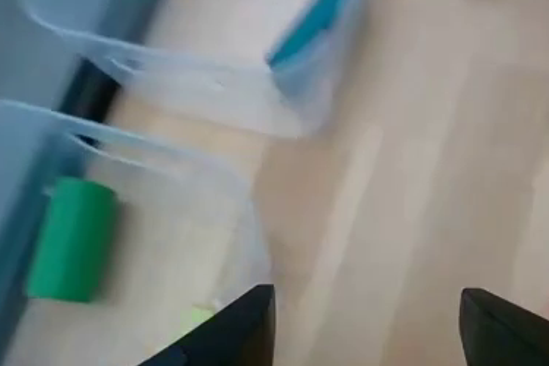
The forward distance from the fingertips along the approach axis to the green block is 122 mm.
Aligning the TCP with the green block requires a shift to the left.
